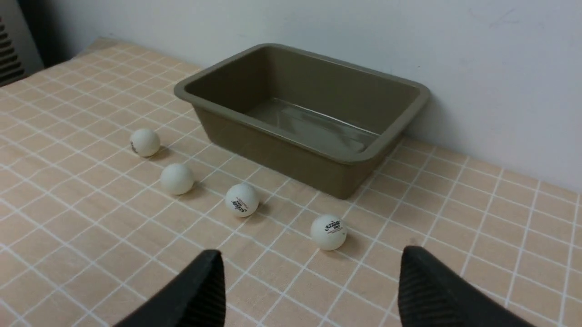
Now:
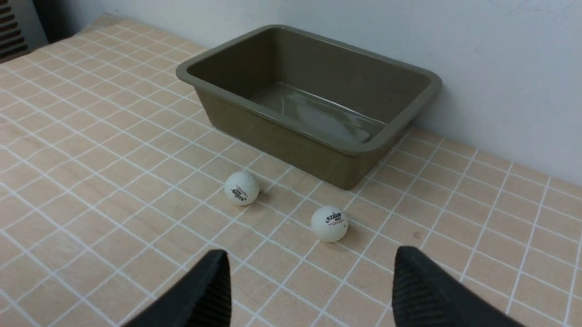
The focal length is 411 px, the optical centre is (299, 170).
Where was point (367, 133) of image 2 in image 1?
[361, 144]
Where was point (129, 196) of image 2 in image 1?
[131, 212]
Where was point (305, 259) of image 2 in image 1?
[306, 267]
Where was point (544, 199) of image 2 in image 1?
[535, 203]
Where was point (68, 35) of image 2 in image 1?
[64, 58]
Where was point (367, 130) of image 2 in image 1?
[360, 141]
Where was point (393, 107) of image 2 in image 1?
[385, 119]
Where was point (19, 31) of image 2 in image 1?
[15, 56]
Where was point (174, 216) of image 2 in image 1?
[176, 229]
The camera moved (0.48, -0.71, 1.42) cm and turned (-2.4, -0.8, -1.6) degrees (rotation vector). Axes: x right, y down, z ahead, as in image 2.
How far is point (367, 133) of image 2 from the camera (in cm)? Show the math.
Match in image 1: (361, 144)
Lens distortion: small
Corrected for the turn = (361, 144) rotated by (2.4, 0.8, 1.6) degrees = (368, 128)
Shift in y = 128 - 133 = -5 px, too small to triangulate
Depth ≈ 60.3 cm
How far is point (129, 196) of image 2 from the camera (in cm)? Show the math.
Match in image 1: (131, 212)
Lens distortion: small
Corrected for the turn = (131, 212) rotated by (2.4, 0.8, 1.6) degrees = (137, 190)
Shift in x = 137 - 129 = 8 px, too small to triangulate
Depth ≈ 49.1 cm
